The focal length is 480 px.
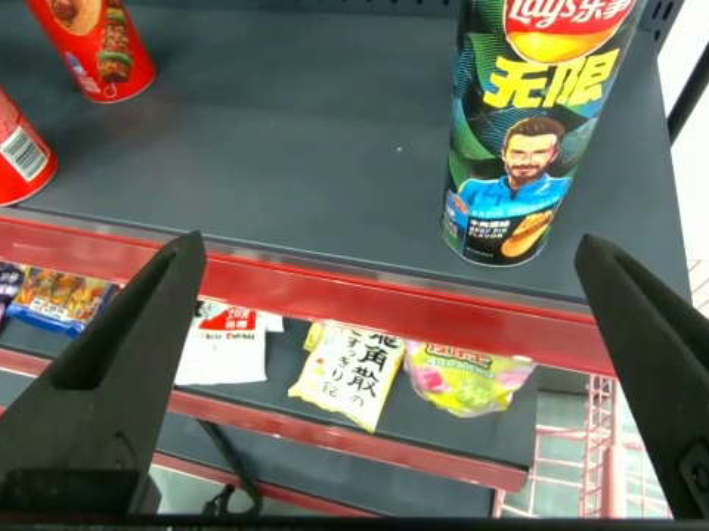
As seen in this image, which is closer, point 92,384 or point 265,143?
point 92,384

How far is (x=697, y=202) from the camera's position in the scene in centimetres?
80.0

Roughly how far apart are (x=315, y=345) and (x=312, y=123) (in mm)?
406

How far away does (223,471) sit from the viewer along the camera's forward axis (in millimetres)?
1041

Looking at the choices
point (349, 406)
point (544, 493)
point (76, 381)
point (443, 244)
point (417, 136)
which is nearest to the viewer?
point (76, 381)

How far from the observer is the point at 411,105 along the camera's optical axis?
1.307 feet

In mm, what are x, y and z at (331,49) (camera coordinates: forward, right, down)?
(458, -22, -202)

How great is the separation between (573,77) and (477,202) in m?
0.082

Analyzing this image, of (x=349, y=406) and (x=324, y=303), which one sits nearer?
(x=324, y=303)

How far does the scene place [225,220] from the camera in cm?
34.0

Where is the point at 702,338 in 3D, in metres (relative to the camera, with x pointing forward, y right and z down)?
(0.087, 0.061, 0.013)

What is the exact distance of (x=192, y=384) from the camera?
72.6cm

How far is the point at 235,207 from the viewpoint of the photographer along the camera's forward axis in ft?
1.136

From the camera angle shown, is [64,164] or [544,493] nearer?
[64,164]

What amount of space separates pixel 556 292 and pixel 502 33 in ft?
0.516

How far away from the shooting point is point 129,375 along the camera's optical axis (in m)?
0.087

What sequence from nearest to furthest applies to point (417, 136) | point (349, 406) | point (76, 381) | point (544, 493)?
point (76, 381)
point (417, 136)
point (349, 406)
point (544, 493)

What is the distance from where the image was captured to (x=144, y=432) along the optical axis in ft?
0.300

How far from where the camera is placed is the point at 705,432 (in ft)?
0.256

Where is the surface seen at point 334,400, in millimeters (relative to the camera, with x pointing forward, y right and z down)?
(673, -28, 185)

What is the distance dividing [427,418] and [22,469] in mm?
645

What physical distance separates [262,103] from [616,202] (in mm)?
284

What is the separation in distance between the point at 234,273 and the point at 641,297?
0.269 meters
